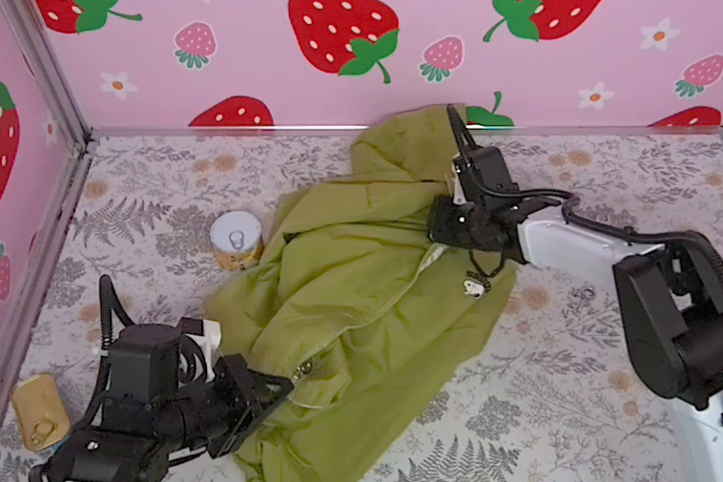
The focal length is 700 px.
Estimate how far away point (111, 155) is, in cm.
121.2
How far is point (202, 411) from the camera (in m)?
0.70
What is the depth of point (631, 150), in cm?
122.1
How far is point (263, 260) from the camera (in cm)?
102.7
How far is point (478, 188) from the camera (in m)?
0.85
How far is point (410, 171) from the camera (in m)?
1.13
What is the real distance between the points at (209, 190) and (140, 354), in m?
0.56
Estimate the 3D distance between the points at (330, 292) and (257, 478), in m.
0.25
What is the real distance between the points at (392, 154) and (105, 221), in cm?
48.0
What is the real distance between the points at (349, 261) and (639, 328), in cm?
44.1
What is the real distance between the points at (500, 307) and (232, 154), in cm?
53.4
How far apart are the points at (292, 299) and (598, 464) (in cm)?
43.8
